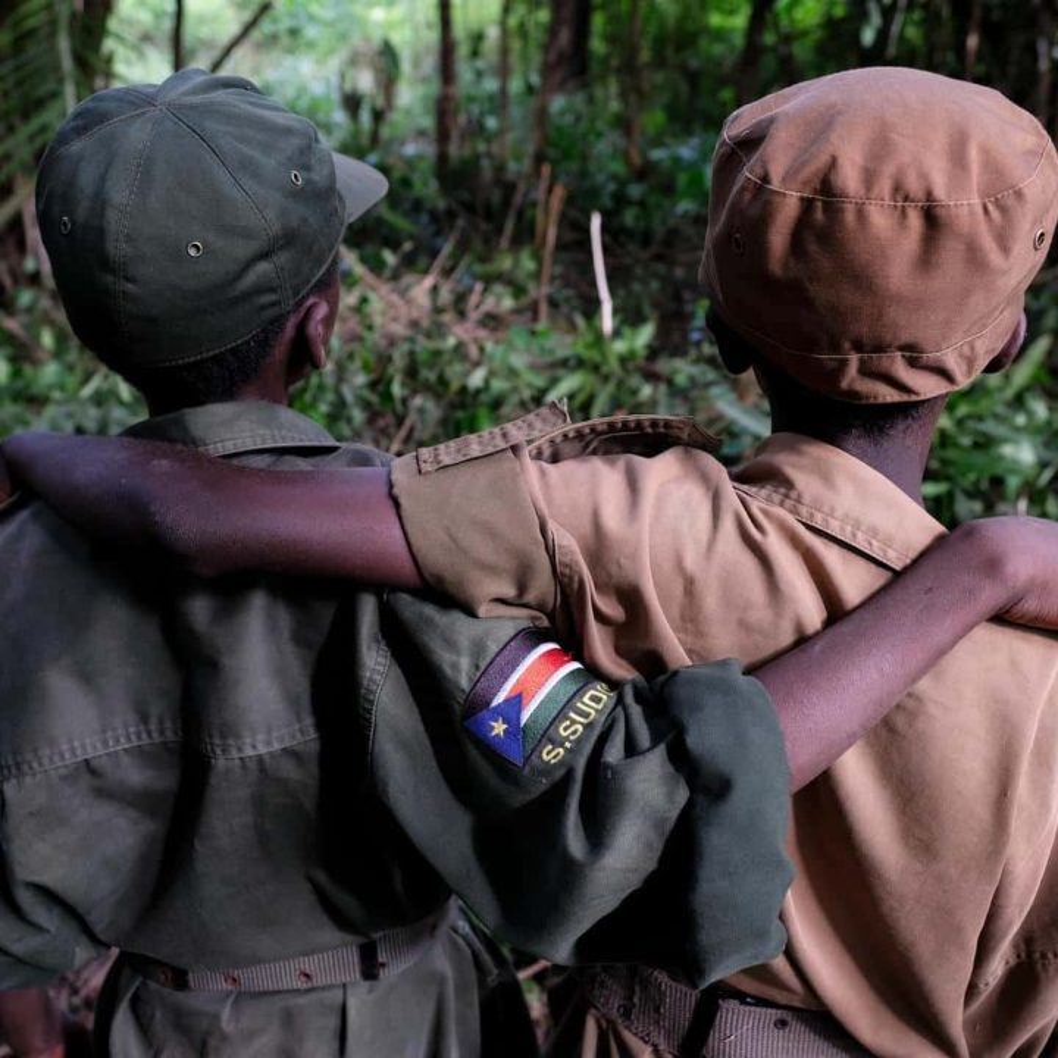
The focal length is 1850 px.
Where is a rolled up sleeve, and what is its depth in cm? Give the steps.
Position in the image: (597, 808)
Endpoints: (376, 717), (785, 885)
Size in the image = √((785 − 376)² + (885 − 717)²) = 442 px
Physical size ≈ 23.5 cm
Distance = focal length × physical size ÷ size in the image = 1850 × 23.5 ÷ 442 = 98.4 cm
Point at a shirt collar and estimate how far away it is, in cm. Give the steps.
Position in the image: (237, 428)
Endpoints: (125, 431), (340, 445)
Size in the image = √((340 − 125)² + (445 − 431)²) = 215 px
Physical size ≈ 13.3 cm
Distance = focal length × physical size ÷ size in the image = 1850 × 13.3 ÷ 215 = 114.4 cm
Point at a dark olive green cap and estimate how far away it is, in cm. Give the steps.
Position in the image: (190, 216)
Endpoints: (52, 263), (363, 163)
Size in the image = √((363 − 52)² + (263 − 163)²) = 327 px
Physical size ≈ 19.3 cm
Distance = focal length × physical size ÷ size in the image = 1850 × 19.3 ÷ 327 = 109.2 cm
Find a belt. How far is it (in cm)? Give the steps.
Position in the image: (307, 966)
Endpoints: (140, 974), (451, 922)
Size in the image = √((451 − 140)² + (974 − 922)²) = 315 px
Physical size ≈ 20.4 cm
Distance = focal length × physical size ÷ size in the image = 1850 × 20.4 ÷ 315 = 119.8 cm
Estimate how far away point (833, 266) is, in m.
1.021
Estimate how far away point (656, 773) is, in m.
0.966
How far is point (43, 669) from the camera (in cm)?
111.3
